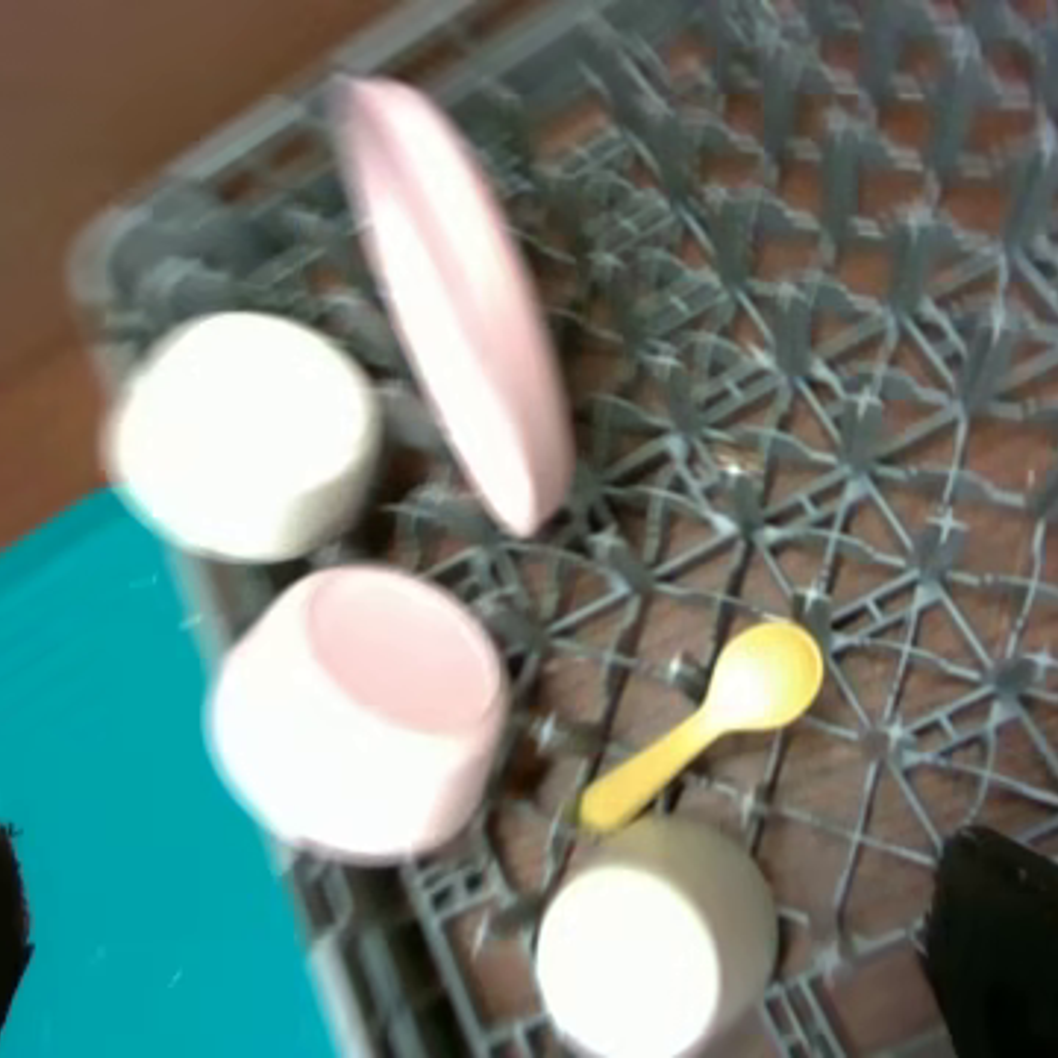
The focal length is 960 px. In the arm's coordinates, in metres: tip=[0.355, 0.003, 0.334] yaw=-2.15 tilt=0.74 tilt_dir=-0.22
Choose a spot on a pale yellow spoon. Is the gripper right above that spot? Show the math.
Pale yellow spoon: at (700, 721)
Going straight down, the gripper lands at: (717, 802)
Gap right in the image ≈ -0.001 m
Gap up in the image ≈ 0.031 m
Image right, in the arm's axes = (cos(yaw), sin(yaw)) = (cos(-2.15), sin(-2.15)) = (-0.547, -0.837)
Image up, in the arm's axes = (-sin(yaw), cos(yaw)) = (0.837, -0.547)
Move = gap right · image right + gap up · image up = -0.001 · (-0.547, -0.837) + 0.031 · (0.837, -0.547) = (0.026, -0.016) m
Target = tip + move = (0.355, 0.003) + (0.026, -0.016) = (0.381, -0.013) m
Distance to move = √(0.026² + (-0.016)²) = 0.031 m
Lined up (within 0.02 m)? 0.031 ≥ 0.02, so no
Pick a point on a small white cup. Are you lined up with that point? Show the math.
Small white cup: at (645, 938)
Going straight down, the gripper lands at: (717, 802)
Gap right in the image ≈ -0.016 m
Gap up in the image ≈ -0.038 m
Image right, in the arm's axes = (cos(yaw), sin(yaw)) = (cos(-2.15), sin(-2.15)) = (-0.547, -0.837)
Image up, in the arm's axes = (-sin(yaw), cos(yaw)) = (0.837, -0.547)
Move = gap right · image right + gap up · image up = -0.016 · (-0.547, -0.837) + (-0.038) · (0.837, -0.547) = (-0.023, 0.034) m
Target = tip + move = (0.355, 0.003) + (-0.023, 0.034) = (0.332, 0.037) m
Distance to move = √((-0.023)² + 0.034²) = 0.041 m
Lined up (within 0.02 m)? 0.041 ≥ 0.02, so no
